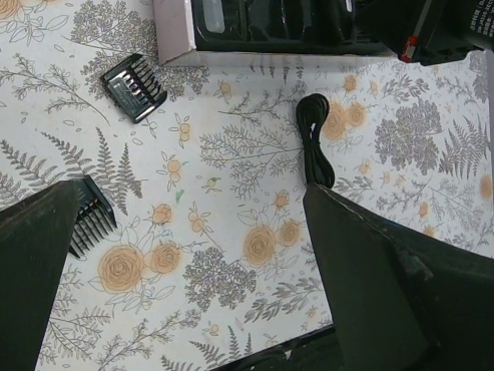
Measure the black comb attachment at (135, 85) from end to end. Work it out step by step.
True size ≈ 4.9 cm
Endpoints: (119, 64), (154, 110)
Apparent size = √((154 - 119)² + (110 - 64)²) = 58 px
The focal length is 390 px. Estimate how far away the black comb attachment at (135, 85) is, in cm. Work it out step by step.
Depth = focal length × true size / apparent size = 390 × 4.9 / 58 = 32.9 cm
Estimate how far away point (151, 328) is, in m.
0.344
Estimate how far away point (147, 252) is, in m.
0.344
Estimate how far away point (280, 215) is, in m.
0.418
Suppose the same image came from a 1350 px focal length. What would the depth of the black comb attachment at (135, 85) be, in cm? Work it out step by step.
Depth = focal length × true size / apparent size = 1350 × 4.9 / 58 = 114.1 cm
